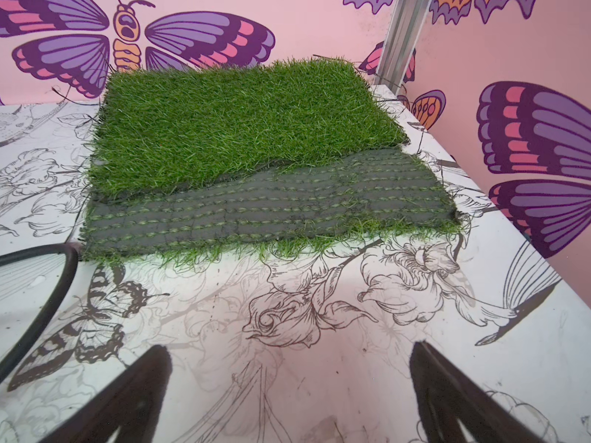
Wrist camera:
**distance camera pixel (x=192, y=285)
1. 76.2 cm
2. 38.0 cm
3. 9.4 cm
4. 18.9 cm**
4. 18.9 cm

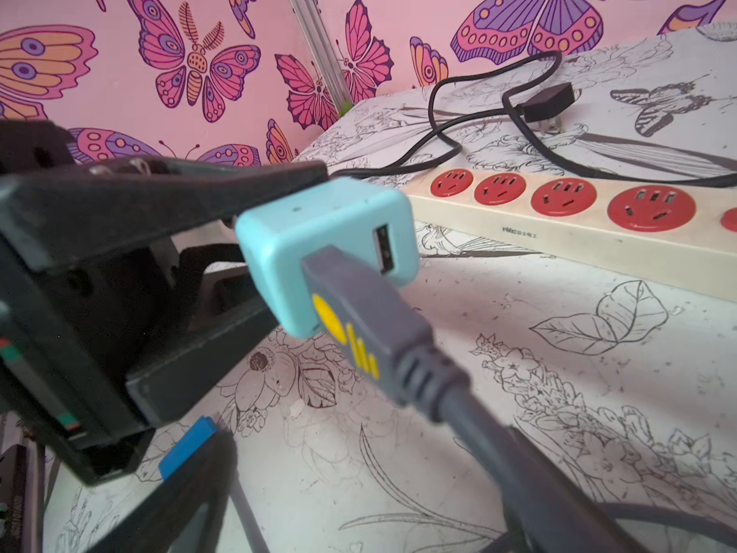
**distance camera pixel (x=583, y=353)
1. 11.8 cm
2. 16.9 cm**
2. 16.9 cm

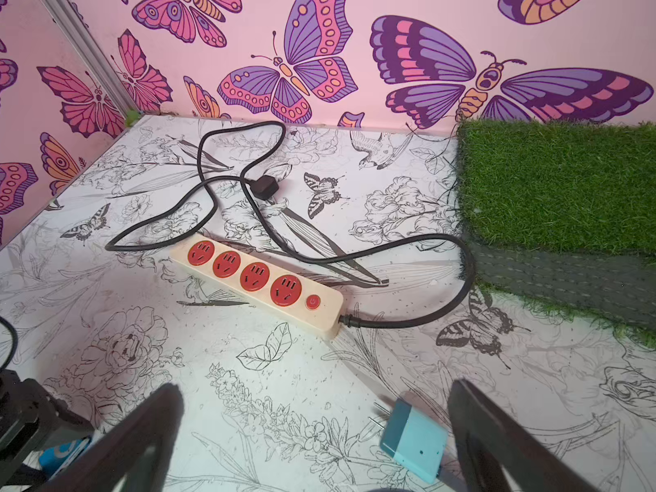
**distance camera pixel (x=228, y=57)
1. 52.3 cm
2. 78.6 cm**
1. 52.3 cm

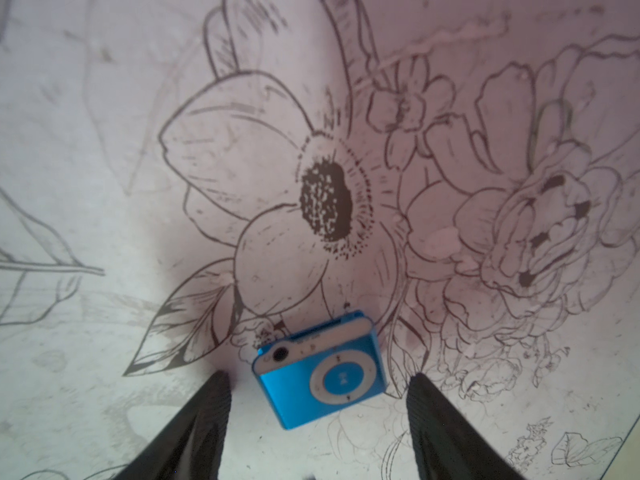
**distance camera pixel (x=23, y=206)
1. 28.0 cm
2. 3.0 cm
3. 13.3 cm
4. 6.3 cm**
4. 6.3 cm

